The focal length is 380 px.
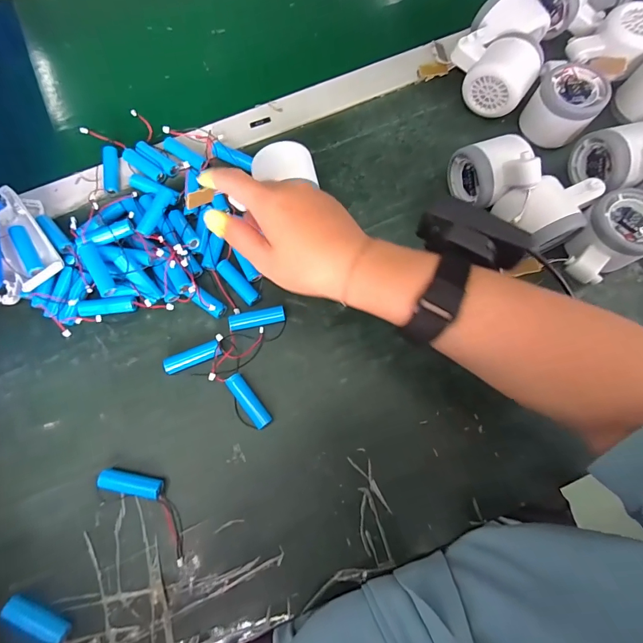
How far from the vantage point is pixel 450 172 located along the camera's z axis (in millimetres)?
369

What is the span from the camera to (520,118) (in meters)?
0.39

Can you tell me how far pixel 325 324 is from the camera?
1.143 feet

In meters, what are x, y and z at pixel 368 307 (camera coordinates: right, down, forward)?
(0.030, -0.010, 0.251)

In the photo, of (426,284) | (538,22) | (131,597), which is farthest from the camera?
(538,22)

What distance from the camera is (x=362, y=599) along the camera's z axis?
0.899 ft

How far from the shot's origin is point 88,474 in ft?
1.01

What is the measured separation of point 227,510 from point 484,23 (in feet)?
1.71

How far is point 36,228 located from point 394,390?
0.36 meters

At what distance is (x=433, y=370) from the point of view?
0.34 m

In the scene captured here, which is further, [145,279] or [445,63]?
[445,63]

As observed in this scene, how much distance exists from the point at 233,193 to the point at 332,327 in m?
0.15

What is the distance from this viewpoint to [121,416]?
323 millimetres

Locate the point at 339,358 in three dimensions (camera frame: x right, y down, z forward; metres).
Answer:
(0.015, 0.031, 0.343)

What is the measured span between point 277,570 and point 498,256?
0.931 ft

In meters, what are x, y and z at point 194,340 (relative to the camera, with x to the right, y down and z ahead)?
(-0.117, 0.017, 0.341)

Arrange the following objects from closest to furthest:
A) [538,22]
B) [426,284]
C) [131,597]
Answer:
[426,284]
[131,597]
[538,22]

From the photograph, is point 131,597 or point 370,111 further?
point 370,111

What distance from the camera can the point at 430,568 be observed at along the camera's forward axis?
0.28 m

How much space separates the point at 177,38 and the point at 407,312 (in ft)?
1.46

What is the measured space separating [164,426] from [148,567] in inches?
4.09

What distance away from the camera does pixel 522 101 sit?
0.38m

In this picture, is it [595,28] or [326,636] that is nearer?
[326,636]
